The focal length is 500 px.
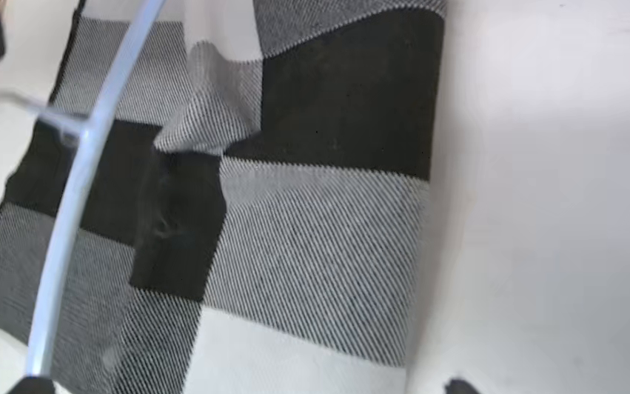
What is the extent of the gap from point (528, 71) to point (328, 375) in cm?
15.5

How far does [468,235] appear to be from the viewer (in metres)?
0.235

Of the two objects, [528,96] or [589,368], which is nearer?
[589,368]

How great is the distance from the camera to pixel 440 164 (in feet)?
0.809

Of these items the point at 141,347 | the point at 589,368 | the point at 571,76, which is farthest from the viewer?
the point at 141,347

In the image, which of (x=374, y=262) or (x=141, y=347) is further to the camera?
(x=141, y=347)

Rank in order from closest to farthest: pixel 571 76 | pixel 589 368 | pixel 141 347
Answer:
1. pixel 589 368
2. pixel 571 76
3. pixel 141 347

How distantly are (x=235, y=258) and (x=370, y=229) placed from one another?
6.9 centimetres

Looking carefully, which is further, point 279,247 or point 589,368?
point 279,247

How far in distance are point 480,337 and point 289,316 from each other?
78 millimetres

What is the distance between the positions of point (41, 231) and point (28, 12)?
228mm

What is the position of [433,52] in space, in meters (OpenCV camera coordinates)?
(0.053, -0.063, 0.235)

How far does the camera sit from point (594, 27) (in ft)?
0.776

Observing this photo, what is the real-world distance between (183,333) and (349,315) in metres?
0.086

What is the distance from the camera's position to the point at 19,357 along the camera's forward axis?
32.4 cm

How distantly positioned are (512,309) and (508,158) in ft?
0.196

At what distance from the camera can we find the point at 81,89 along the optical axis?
35.5 cm

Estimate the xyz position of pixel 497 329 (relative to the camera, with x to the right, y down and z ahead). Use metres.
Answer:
(0.071, 0.048, 0.226)

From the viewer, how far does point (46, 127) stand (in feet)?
1.179

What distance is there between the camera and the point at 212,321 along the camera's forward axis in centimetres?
24.7

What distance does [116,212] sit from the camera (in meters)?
0.312

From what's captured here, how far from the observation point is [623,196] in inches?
8.68

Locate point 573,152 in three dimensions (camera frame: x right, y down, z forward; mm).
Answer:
(106, -19, 229)
